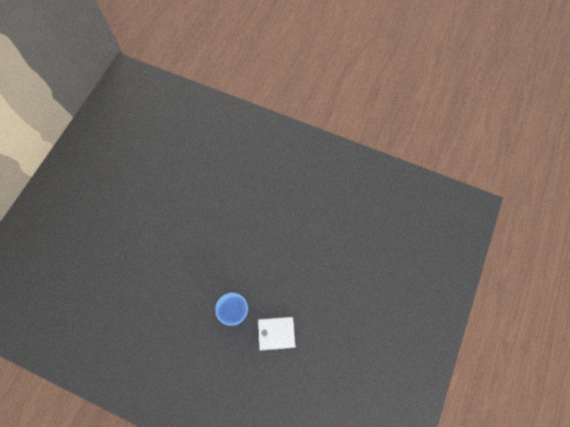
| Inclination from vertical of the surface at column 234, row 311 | 90° |
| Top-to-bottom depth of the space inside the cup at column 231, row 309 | 0.044m |
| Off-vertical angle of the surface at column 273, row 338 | 90° |
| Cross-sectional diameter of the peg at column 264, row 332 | 0.013m |
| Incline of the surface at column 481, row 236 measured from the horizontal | 0° |
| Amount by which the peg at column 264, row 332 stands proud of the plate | 0.018m |
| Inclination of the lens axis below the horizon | 70° |
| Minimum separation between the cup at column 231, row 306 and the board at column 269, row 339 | 0.028m |
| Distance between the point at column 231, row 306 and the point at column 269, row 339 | 0.104m |
